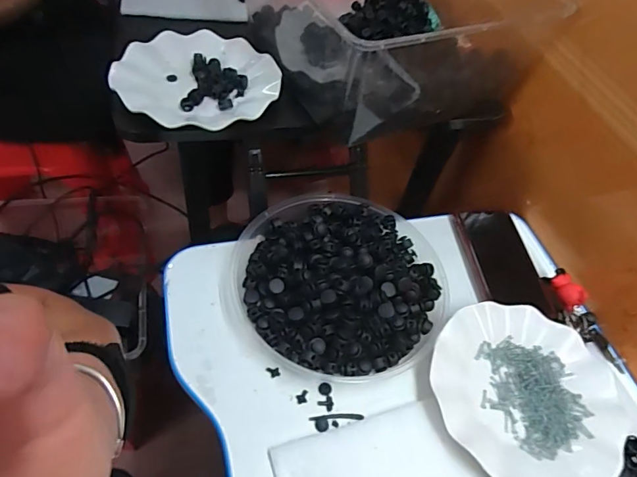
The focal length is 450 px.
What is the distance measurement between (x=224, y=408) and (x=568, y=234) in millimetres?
470

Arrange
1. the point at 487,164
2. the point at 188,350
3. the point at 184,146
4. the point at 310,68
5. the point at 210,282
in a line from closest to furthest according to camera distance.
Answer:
the point at 188,350
the point at 210,282
the point at 310,68
the point at 487,164
the point at 184,146

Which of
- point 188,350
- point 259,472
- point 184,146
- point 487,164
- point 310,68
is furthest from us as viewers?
point 184,146

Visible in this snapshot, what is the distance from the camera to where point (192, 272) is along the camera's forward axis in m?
0.51

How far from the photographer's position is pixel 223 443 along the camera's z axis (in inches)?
15.81

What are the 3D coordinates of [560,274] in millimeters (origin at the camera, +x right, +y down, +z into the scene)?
(294, 44, 540)

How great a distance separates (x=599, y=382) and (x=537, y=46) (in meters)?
0.42

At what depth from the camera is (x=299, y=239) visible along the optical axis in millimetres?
513

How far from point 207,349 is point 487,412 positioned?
0.28 metres

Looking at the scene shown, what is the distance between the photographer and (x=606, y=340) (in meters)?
0.52

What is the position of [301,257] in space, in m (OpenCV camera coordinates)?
(-0.018, 0.021, 0.488)

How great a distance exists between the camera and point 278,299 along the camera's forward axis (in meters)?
0.47

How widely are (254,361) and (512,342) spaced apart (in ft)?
0.91

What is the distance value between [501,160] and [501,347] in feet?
1.09

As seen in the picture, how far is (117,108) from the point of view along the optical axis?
0.48 meters

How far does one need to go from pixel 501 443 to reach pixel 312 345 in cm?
19.8

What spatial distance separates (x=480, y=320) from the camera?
0.49 metres

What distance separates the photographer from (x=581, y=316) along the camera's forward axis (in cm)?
53.2

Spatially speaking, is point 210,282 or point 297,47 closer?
point 210,282

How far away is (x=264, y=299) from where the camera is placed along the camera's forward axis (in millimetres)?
474

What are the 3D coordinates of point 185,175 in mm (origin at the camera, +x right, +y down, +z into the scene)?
(-321, -152, 1077)

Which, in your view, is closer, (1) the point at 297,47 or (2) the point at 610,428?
(2) the point at 610,428

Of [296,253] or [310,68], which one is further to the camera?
[310,68]
